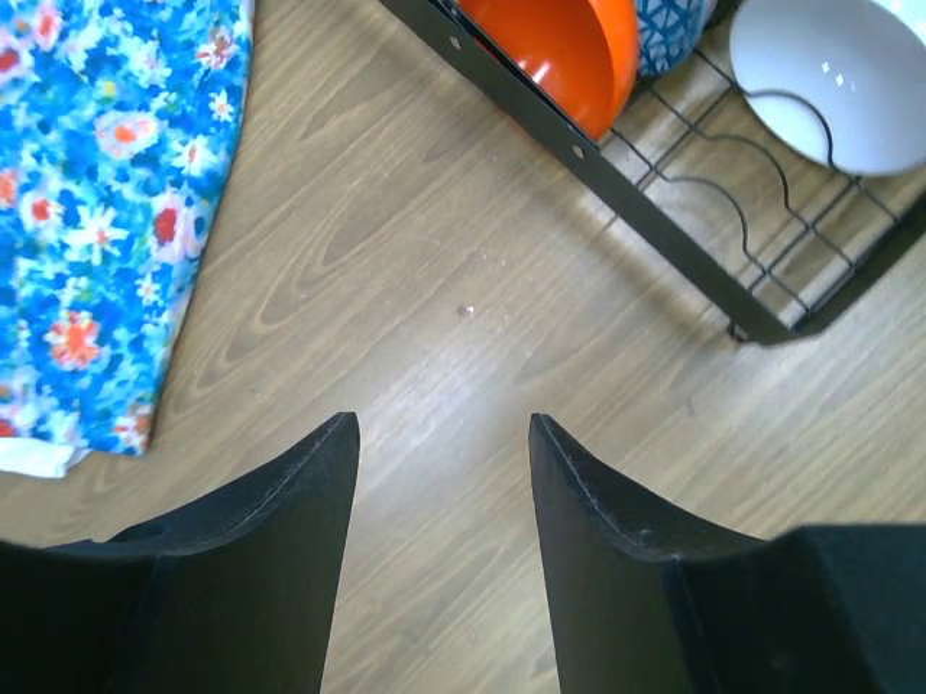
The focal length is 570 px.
> which way sideways does the bowl at (850,58) need to go in the picture to line up with the gripper?
(a) left (b) right
a
> Does the dish rack at (834,230) sit right of your fingertips?
(a) No (b) Yes
b
> Is a 0.09 m forward movement of the gripper going to undershoot the bowl at (850,58) with the fingertips?
(a) Yes (b) No
a
> As seen in the frame, should the bowl at (850,58) be carried up or down to reach the dish rack at (834,230)?
(a) down (b) up
a
